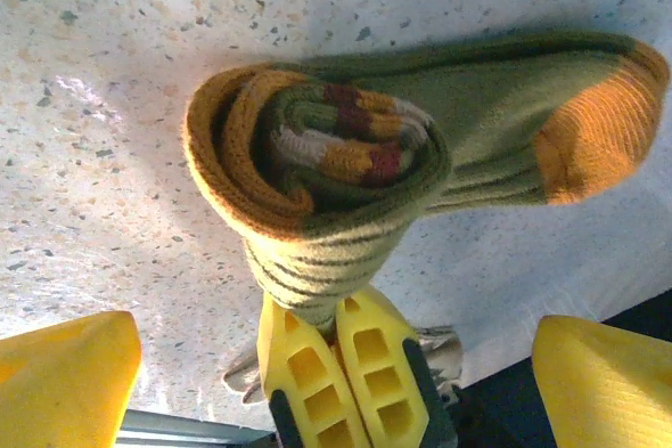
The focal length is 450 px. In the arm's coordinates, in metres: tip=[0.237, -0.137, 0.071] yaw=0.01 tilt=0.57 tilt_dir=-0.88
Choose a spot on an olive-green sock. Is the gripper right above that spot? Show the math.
Olive-green sock: pixel (339, 174)
Where the gripper would land: (253, 135)
Offset right in the picture ≈ 0.013 m
Offset up in the picture ≈ 0.017 m, ignoring height (the point only appears below the landing spot because of the viewpoint)
Picture right, in the arm's axes = (cos(yaw), sin(yaw)) = (cos(0.01), sin(0.01)) = (1.000, 0.010)
Picture up, in the arm's axes = (-sin(yaw), cos(yaw)) = (-0.010, 1.000)
Move = offset right × picture right + offset up × picture up = 0.013 × (1.000, 0.010) + 0.017 × (-0.010, 1.000) = (0.013, 0.017) m
New position = tip + move = (0.237, -0.137) + (0.013, 0.017) = (0.250, -0.120) m
Distance to move = √(0.013² + 0.017²) = 0.021 m
Lined up (within 0.02 m)? 0.021 ≥ 0.02, so no
